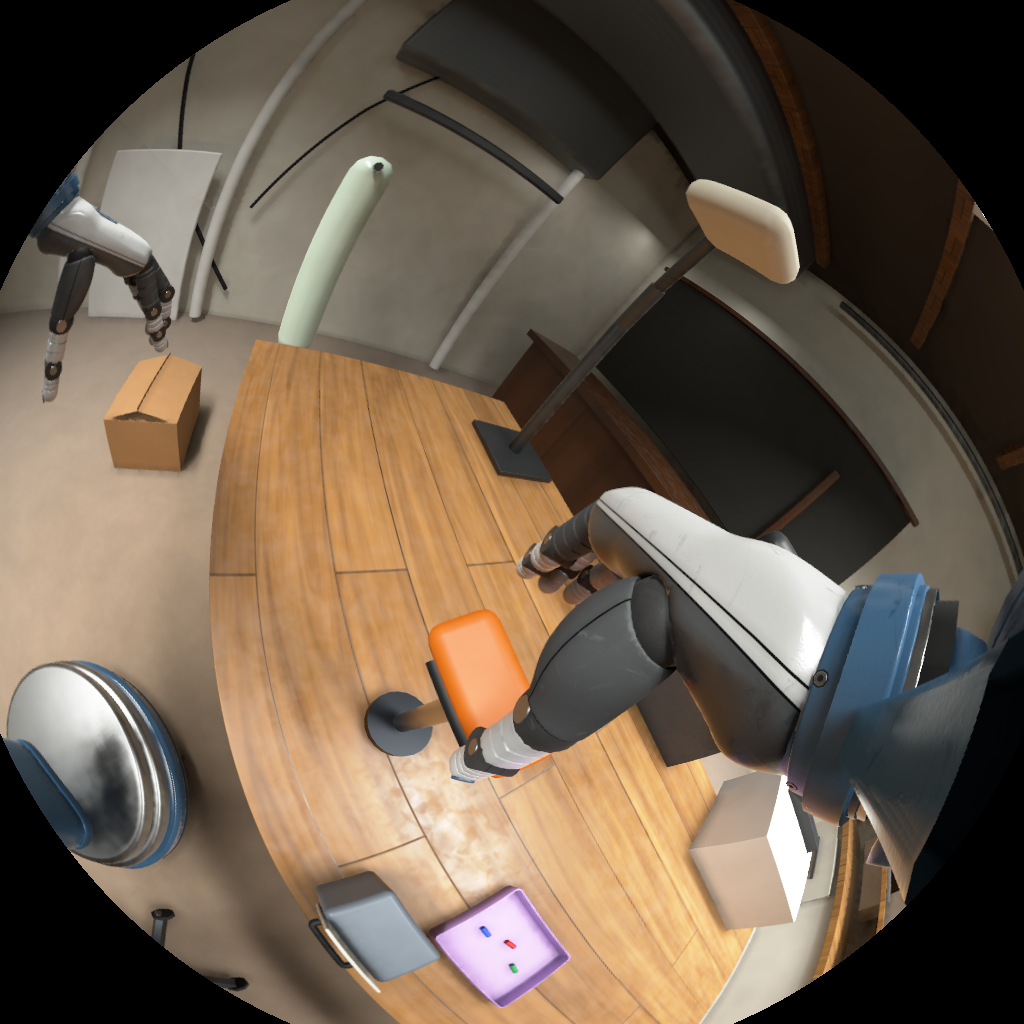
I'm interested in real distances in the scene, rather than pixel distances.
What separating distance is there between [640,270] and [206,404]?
13.119 ft

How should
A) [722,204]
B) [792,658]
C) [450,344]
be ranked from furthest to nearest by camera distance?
1. [450,344]
2. [722,204]
3. [792,658]

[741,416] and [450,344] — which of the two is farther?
[450,344]

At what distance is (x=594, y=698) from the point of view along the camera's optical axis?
96 millimetres

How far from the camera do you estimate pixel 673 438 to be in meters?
2.543

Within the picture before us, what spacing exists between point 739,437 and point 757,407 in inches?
11.38

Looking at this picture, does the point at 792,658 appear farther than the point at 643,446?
No

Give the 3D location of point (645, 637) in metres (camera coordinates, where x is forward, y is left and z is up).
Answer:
(0.090, -0.040, -0.037)

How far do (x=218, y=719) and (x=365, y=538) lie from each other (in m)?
0.886

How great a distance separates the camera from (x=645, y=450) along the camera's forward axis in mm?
1923

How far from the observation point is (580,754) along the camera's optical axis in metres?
0.541

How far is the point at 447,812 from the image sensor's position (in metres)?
0.349

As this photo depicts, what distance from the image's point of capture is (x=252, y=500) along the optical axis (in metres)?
0.472

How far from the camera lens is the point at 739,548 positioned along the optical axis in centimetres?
7.7

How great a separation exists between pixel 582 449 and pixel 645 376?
1258 millimetres

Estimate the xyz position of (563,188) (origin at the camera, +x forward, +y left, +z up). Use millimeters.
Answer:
(1727, -400, 2512)

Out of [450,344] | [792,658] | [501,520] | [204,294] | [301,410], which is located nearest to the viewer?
[792,658]

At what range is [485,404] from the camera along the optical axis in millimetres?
1263

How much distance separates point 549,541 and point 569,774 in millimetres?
559

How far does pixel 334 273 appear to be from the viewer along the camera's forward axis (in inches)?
37.96

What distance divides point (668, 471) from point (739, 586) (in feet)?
7.096

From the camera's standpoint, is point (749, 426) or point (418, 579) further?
point (749, 426)

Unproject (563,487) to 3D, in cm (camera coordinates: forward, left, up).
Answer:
(224.0, -34.6, 16.5)
